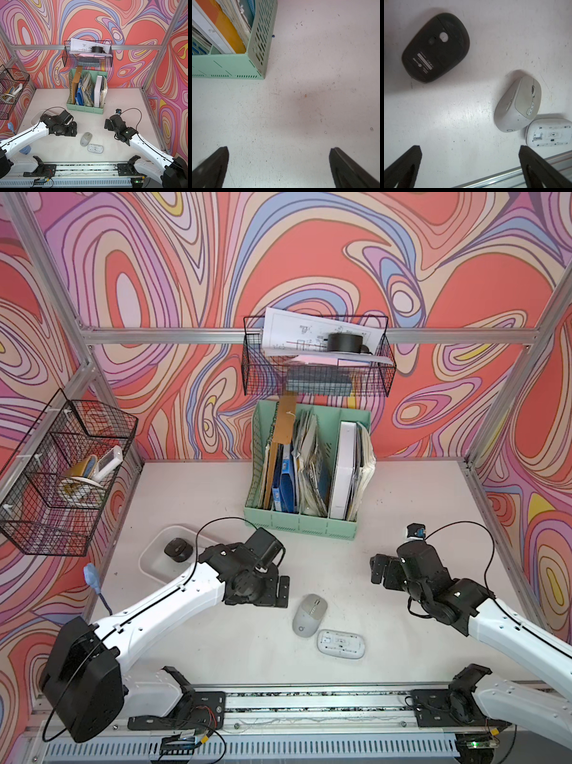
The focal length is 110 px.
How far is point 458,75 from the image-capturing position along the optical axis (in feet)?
0.571

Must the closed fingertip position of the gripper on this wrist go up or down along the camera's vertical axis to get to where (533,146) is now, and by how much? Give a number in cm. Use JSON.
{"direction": "down", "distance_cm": 4.8}

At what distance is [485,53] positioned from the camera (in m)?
0.178

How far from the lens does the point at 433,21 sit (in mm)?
122

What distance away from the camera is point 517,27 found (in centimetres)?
18.2

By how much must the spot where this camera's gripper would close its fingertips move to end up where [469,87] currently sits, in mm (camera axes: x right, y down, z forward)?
(-7, -60, 89)

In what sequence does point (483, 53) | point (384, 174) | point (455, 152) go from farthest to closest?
1. point (455, 152)
2. point (483, 53)
3. point (384, 174)

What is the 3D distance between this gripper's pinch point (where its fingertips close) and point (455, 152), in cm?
13.1

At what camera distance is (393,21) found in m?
0.135

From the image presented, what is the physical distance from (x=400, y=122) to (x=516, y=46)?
0.232m

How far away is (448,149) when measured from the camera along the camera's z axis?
0.657ft

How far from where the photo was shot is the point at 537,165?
0.077m

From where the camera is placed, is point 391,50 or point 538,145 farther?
point 538,145

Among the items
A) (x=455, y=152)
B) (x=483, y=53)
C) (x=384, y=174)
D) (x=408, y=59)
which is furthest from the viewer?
(x=455, y=152)

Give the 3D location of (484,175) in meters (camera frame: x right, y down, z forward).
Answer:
(0.013, 0.170, 0.237)

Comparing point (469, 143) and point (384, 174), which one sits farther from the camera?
point (469, 143)

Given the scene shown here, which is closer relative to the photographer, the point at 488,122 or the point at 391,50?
the point at 391,50

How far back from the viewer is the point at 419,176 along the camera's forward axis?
0.198 metres

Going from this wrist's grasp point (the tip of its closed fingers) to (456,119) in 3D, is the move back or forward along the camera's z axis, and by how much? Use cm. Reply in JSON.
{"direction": "forward", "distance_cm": 9.5}

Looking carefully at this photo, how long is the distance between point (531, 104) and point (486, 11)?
0.510ft

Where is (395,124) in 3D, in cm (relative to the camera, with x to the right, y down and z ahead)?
(-13.7, 4.8, 16.5)

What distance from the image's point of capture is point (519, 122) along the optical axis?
0.599 ft

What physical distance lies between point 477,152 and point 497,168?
67mm

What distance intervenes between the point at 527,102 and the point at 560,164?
0.235 meters

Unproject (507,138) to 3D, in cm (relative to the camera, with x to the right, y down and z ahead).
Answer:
(6.1, 8.9, 23.0)

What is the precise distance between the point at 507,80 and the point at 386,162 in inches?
10.18

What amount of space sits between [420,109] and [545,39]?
25.1cm
